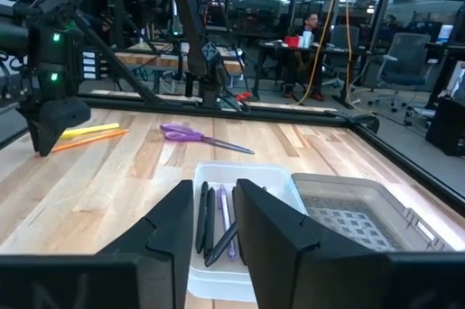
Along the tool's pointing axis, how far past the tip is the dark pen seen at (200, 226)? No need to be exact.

Depth-wise, along the approach, the dark pen seen at (200, 226) lies in front of the fingers by 20 centimetres.

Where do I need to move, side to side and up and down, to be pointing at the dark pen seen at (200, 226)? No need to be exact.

The gripper is lined up with the dark pen seen at (200, 226) once it moves 0 centimetres left and 16 centimetres down.

